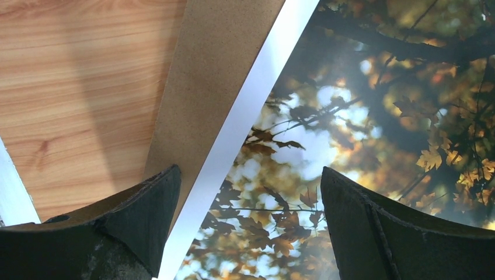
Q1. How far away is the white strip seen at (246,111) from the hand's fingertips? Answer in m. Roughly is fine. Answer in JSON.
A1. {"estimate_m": 0.04}

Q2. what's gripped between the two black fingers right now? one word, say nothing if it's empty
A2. nothing

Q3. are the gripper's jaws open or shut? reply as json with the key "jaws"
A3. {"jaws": "open"}

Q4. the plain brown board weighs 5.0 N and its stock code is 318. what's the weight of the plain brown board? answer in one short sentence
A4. the plain brown board weighs 5.0 N.

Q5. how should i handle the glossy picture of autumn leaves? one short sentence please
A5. hold it by the edges so you don't scratch or smudge the shiny surface.

